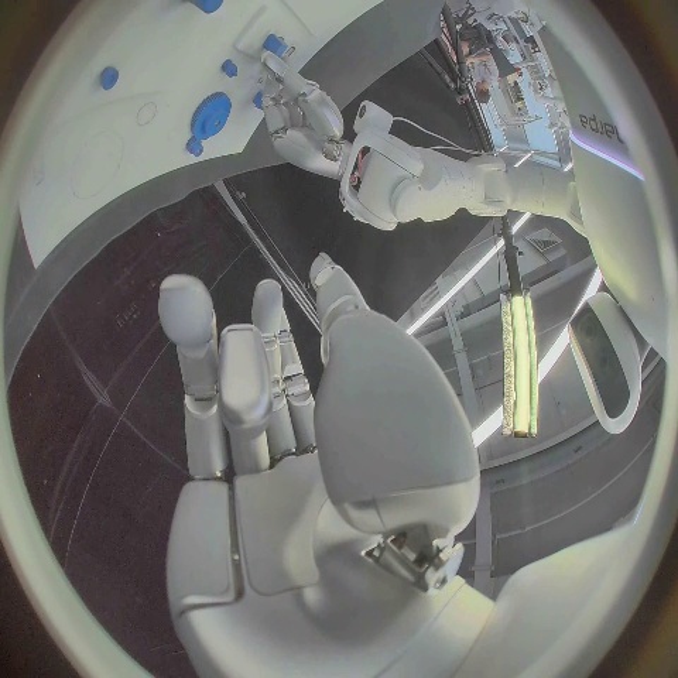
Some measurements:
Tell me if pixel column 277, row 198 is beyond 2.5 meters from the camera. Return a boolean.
False
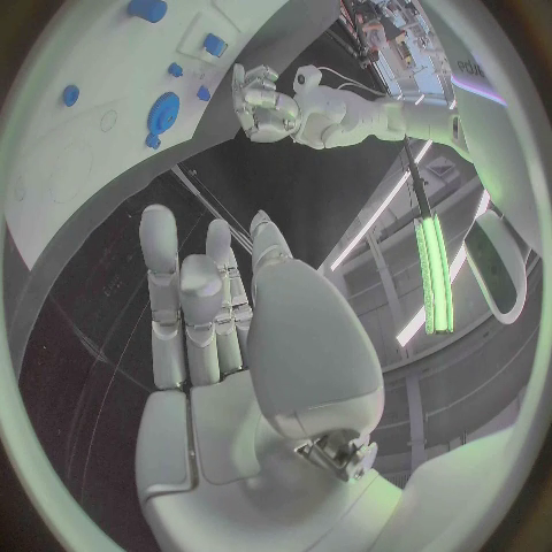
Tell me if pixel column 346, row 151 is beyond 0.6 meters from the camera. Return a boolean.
True
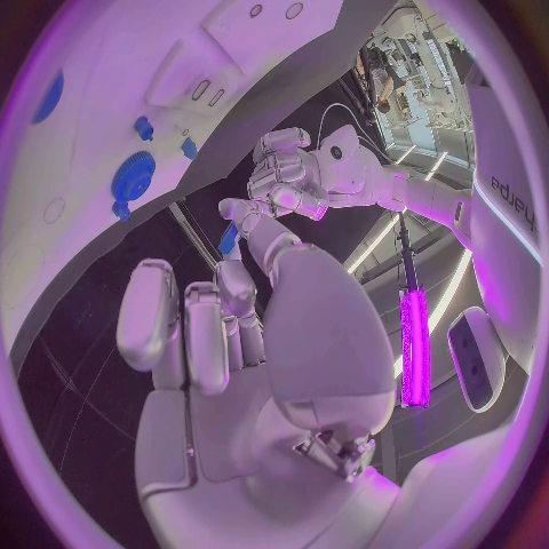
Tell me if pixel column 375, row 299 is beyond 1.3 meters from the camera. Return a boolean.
True
